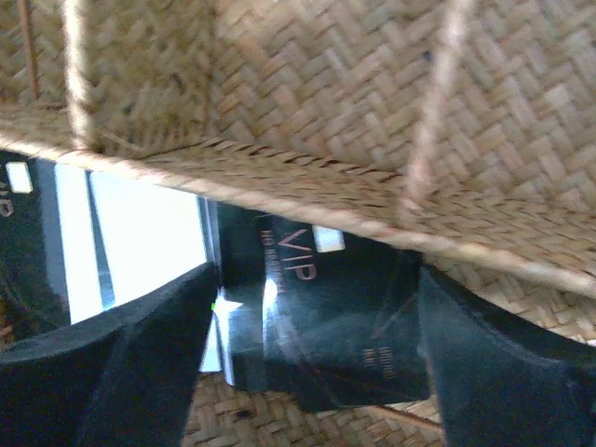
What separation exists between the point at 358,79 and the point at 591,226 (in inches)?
3.36

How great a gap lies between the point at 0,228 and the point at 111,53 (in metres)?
0.10

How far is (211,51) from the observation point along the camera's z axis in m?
0.15

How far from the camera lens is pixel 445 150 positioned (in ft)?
0.43

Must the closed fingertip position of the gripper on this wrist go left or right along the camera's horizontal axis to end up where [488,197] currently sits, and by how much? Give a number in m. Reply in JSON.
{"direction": "right", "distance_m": 0.055}

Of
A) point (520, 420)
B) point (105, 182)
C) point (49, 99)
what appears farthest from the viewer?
point (49, 99)

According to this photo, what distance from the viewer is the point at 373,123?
0.447ft

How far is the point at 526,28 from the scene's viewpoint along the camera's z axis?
114 millimetres

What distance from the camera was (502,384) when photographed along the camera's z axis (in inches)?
2.53

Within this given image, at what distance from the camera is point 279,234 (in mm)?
142

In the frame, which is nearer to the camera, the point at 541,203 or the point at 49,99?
the point at 541,203

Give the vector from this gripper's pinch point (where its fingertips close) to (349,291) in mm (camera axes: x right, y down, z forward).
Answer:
(12, 6, -7)

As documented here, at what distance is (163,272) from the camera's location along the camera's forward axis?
6.06 inches

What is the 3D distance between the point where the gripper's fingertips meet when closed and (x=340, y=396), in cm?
4.9

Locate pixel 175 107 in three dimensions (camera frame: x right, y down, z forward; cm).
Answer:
(-4.0, -3.8, 13.5)

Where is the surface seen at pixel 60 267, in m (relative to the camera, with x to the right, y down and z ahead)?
(-0.090, 0.017, 0.160)

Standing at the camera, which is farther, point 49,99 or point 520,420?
point 49,99

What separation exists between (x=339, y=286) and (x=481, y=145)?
0.07 m

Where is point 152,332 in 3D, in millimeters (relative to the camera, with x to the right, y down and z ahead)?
(-32, 24, 92)

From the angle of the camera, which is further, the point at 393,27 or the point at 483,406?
the point at 393,27

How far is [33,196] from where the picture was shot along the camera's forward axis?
156 mm

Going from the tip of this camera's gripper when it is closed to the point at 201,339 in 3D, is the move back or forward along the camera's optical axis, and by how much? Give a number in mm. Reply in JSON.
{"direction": "back", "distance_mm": 25}

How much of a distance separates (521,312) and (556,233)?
0.146 feet

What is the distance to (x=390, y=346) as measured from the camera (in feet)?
0.47

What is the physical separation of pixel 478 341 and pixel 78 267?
0.14 meters

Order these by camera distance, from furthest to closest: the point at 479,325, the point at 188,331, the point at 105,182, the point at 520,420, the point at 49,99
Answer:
1. the point at 49,99
2. the point at 105,182
3. the point at 188,331
4. the point at 479,325
5. the point at 520,420
